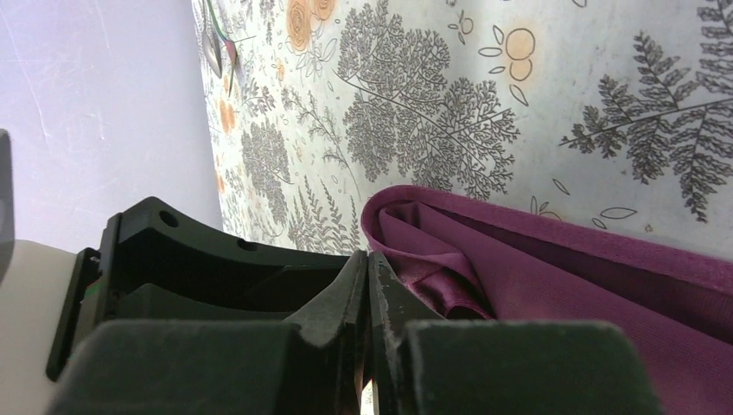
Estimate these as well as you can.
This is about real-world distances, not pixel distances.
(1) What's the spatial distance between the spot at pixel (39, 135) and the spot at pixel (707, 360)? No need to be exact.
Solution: Approximately 71 cm
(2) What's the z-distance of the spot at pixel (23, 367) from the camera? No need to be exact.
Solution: Approximately 10 cm
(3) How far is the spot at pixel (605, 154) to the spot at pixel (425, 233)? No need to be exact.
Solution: Approximately 8 cm
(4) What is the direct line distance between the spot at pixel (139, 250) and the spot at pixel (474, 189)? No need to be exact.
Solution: Approximately 12 cm
